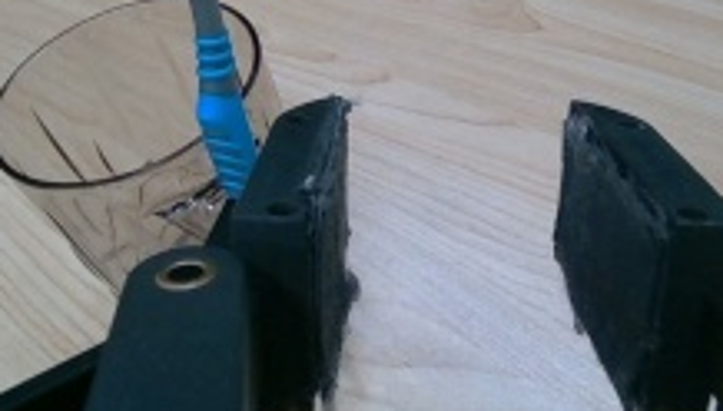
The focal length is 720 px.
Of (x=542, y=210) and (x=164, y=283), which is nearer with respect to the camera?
(x=164, y=283)

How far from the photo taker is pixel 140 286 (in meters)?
0.072

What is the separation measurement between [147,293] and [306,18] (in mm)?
320

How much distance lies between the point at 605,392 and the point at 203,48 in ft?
0.517

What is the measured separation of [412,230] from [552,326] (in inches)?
2.50

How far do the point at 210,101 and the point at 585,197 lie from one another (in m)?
0.094

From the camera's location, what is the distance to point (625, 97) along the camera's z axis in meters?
0.297

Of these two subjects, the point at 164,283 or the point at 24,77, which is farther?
the point at 24,77

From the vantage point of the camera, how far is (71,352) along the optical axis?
0.269m

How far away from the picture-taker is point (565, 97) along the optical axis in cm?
30.3

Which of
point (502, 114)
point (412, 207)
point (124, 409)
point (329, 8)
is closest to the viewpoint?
point (124, 409)

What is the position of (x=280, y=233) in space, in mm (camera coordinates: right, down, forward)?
(-8, 3, 77)

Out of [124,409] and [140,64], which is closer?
[124,409]

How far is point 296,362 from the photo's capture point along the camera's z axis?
0.271 feet

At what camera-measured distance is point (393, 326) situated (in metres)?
0.251

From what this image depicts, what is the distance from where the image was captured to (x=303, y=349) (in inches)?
3.23

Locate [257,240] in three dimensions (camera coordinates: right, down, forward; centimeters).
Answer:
(-1.1, 0.4, 7.7)

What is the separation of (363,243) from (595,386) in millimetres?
97

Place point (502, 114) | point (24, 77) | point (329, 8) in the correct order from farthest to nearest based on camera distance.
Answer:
point (329, 8)
point (502, 114)
point (24, 77)

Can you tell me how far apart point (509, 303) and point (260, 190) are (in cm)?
18.0

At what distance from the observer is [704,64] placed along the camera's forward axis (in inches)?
11.88

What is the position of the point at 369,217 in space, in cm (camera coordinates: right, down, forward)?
(0.4, 0.4, 28.2)

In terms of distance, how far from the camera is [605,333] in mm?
91
